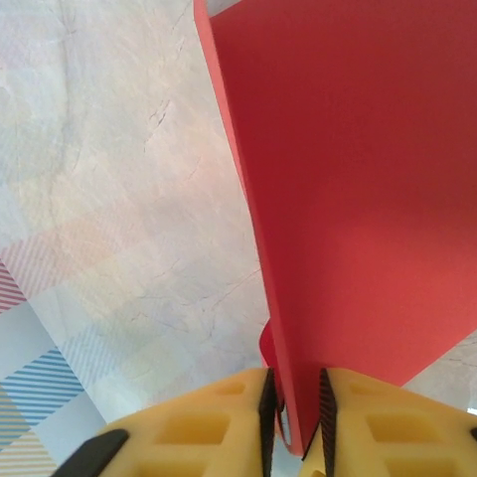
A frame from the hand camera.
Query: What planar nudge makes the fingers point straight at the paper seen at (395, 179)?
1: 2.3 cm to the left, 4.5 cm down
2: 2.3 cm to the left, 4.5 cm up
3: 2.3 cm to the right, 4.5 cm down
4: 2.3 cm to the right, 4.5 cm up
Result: 4: 2.3 cm to the right, 4.5 cm up
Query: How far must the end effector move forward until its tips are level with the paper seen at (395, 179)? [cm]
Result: 1.9 cm.
